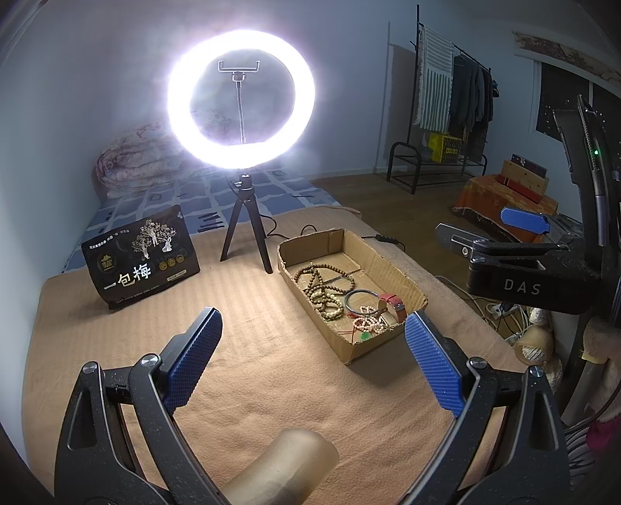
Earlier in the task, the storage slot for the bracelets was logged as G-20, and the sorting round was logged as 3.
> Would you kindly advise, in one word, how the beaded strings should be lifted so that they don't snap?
Gently
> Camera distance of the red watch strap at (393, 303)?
From the viewpoint of this photo, the red watch strap at (393, 303) is 34.7cm away.
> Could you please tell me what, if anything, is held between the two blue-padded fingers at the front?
Nothing at all.
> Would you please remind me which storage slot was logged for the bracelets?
The storage slot logged for the bracelets was G-20.
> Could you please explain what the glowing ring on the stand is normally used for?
It is normally used to give even lighting for taking photos or filming videos.
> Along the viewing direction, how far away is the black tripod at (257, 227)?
Relative to the camera, the black tripod at (257, 227) sits at a depth of 48.2cm.
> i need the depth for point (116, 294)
Along the camera's viewing axis, point (116, 294) is 35.3cm out.
